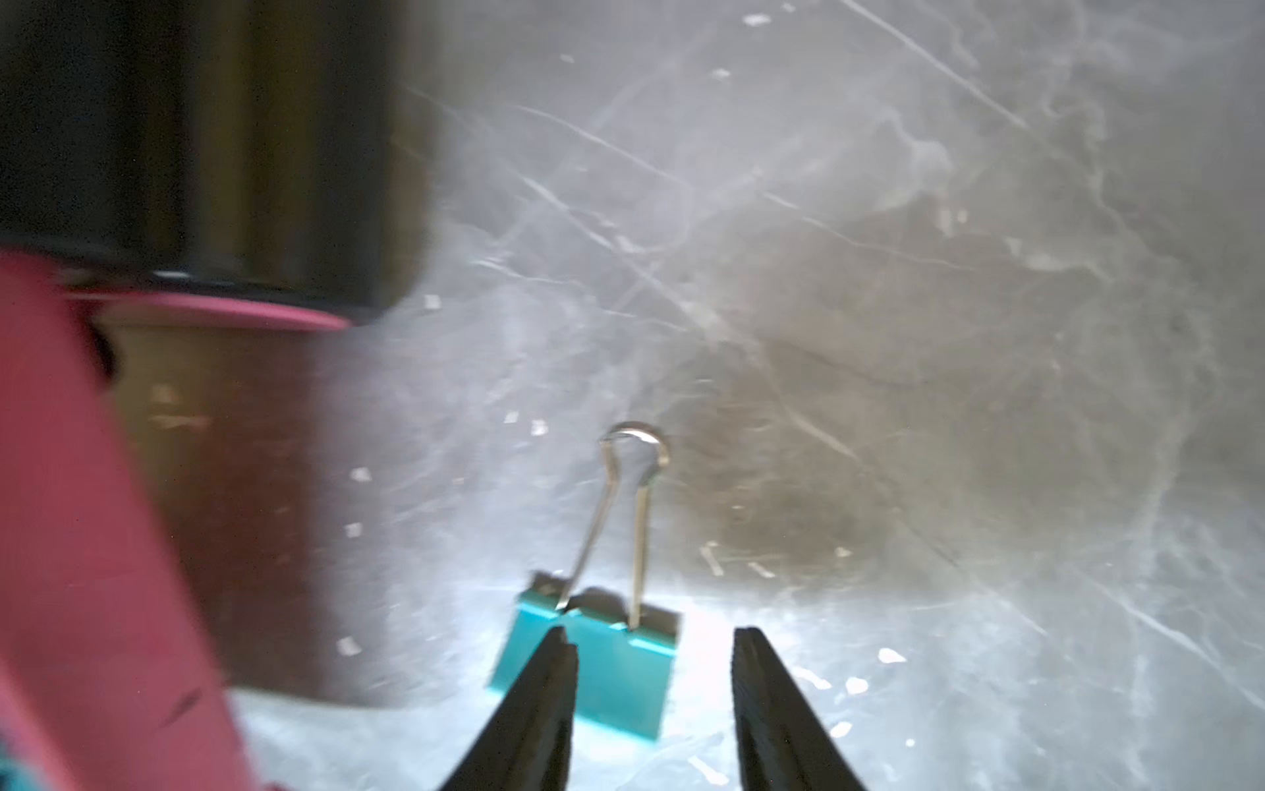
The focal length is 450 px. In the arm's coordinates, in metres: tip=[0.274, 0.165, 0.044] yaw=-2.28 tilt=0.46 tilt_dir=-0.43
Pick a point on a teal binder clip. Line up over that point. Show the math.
Teal binder clip: at (626, 649)
Going straight down, the gripper lands at: (665, 570)
Error right in the image ≈ -0.012 m
Error up in the image ≈ -0.022 m
Image right, in the arm's axes = (cos(yaw), sin(yaw)) = (cos(-2.28), sin(-2.28)) = (-0.651, -0.759)
Image up, in the arm's axes = (-sin(yaw), cos(yaw)) = (0.759, -0.651)
Move = error right × image right + error up × image up = -0.012 × (-0.651, -0.759) + (-0.022) × (0.759, -0.651) = (-0.009, 0.023) m
Goal = tip + move = (0.274, 0.165) + (-0.009, 0.023) = (0.265, 0.188) m
Distance to move = √((-0.009)² + 0.023²) = 0.025 m
Already lined up (within 0.02 m)? 0.025 ≥ 0.02, so no
